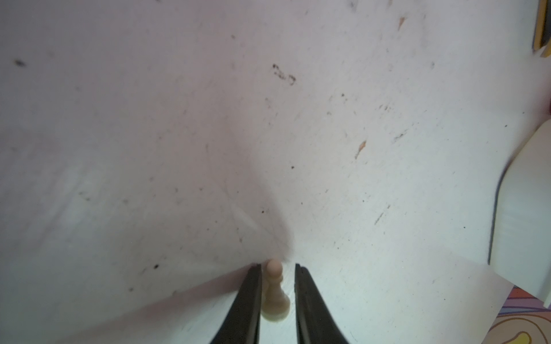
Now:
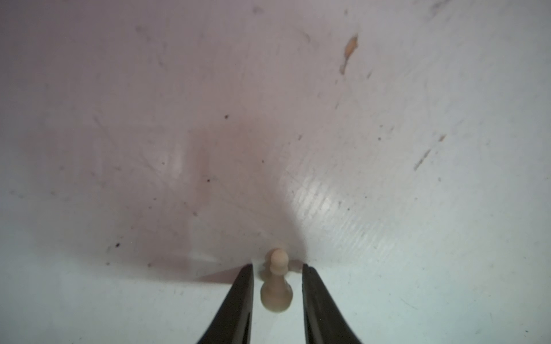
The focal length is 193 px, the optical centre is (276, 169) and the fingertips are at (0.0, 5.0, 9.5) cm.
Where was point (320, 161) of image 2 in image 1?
[332, 210]
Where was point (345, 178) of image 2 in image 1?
[341, 224]
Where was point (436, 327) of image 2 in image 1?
out of view
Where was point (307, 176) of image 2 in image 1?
[322, 219]
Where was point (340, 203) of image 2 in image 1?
[334, 243]
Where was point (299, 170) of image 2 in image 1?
[320, 214]
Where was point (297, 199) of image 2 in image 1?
[311, 236]
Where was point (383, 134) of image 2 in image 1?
[365, 198]
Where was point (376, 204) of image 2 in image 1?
[352, 246]
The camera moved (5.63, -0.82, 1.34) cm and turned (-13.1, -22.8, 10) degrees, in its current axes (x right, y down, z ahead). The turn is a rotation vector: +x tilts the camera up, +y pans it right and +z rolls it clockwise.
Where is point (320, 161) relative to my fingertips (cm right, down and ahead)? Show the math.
In image 1: (332, 210)
Lens distortion: small
Without the rotation = (332, 210) rotated by (13.1, 22.8, -10) degrees = (434, 149)
Shift in x = 434 - 320 = 114 px
Pixels from centre = 434 - 276 = 158 px
Depth = (focal length · move right - pixels from centre · move ahead) / shift = (193 · 5.63 - 158 · 1.34) / 114 = (1086.59 - 211.72) / 114 = 874.87 / 114 = 7.7 cm
Right of the camera = (x - centre x) · depth / focal length = (320 - 276) · 7.7 / 193 = 1.8 cm
Down from the camera = (y - centre y) · depth / focal length = (161 - 169) · 7.7 / 193 = -0.3 cm
Offset = (right, down, depth) - fingertips = (1.8, -0.3, 7.7) - (0.0, 5.0, 9.5) = (1.8, -5.3, -1.8) cm
Between the fingers? no
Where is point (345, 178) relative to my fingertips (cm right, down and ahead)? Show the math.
In image 1: (341, 224)
Lens distortion: small
Without the rotation = (341, 224) rotated by (13.1, 22.8, -10) degrees = (449, 164)
Shift in x = 449 - 345 = 104 px
Pixels from centre = 449 - 276 = 173 px
Depth = (focal length · move right - pixels from centre · move ahead) / shift = (193 · 5.63 - 173 · 1.34) / 104 = (1086.59 - 231.82) / 104 = 854.77 / 104 = 8.2 cm
Right of the camera = (x - centre x) · depth / focal length = (345 - 276) · 8.2 / 193 = 2.9 cm
Down from the camera = (y - centre y) · depth / focal length = (178 - 169) · 8.2 / 193 = 0.4 cm
Offset = (right, down, depth) - fingertips = (2.9, 0.4, 8.2) - (0.0, 5.0, 9.5) = (2.9, -4.6, -1.3) cm
Between the fingers? no
